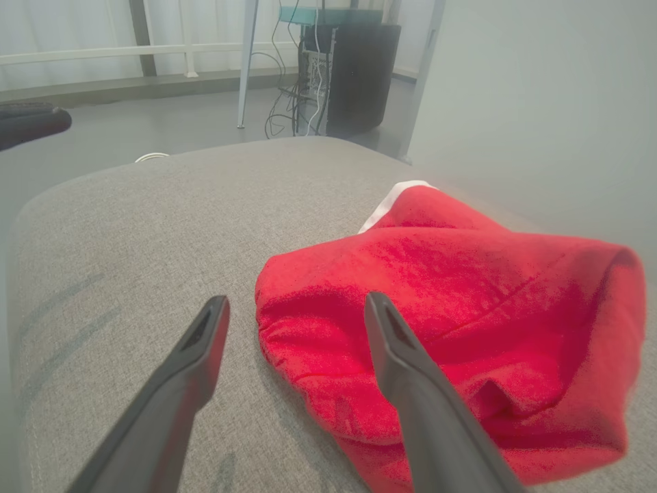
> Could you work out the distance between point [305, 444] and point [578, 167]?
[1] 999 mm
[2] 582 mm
2
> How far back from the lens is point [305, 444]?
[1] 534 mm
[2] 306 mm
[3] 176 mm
3
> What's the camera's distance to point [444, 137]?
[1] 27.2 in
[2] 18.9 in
1
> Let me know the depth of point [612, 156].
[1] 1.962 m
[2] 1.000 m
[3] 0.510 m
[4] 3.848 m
3
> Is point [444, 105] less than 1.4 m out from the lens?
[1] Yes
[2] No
1
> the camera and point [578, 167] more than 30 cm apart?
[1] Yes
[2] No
1
